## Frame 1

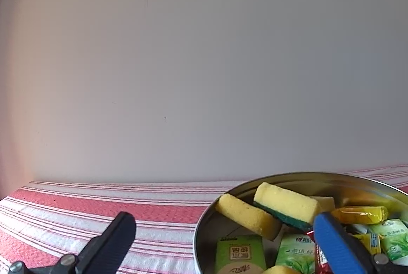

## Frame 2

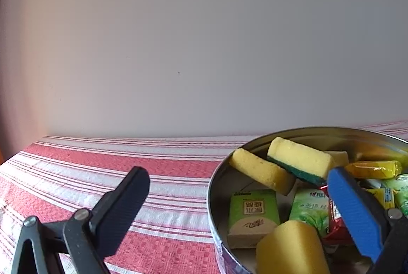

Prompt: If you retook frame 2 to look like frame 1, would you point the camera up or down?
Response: Up

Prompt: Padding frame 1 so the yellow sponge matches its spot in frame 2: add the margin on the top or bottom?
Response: Bottom

